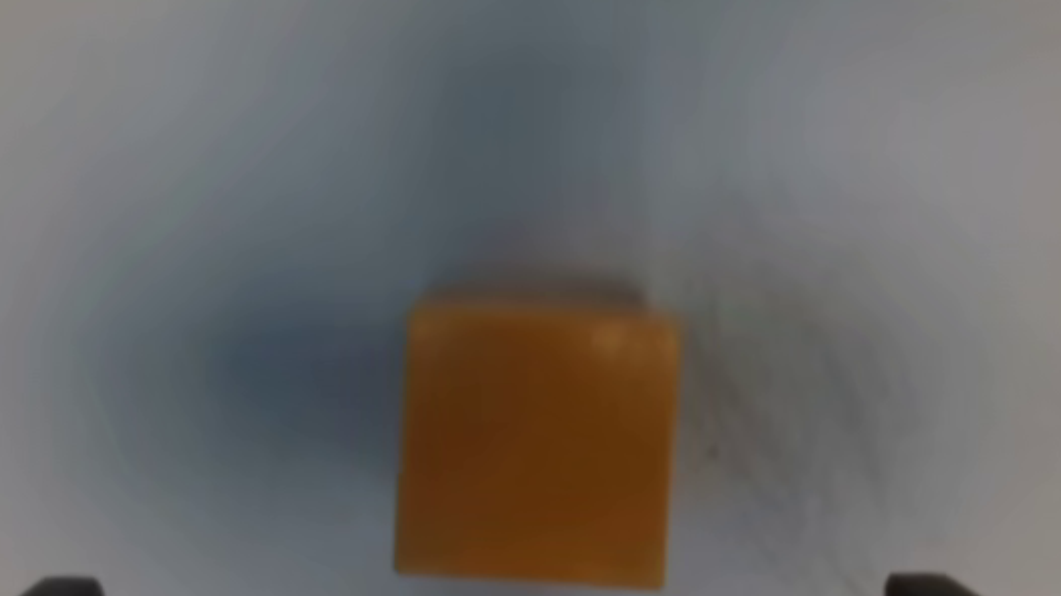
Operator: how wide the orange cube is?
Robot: 43 millimeters
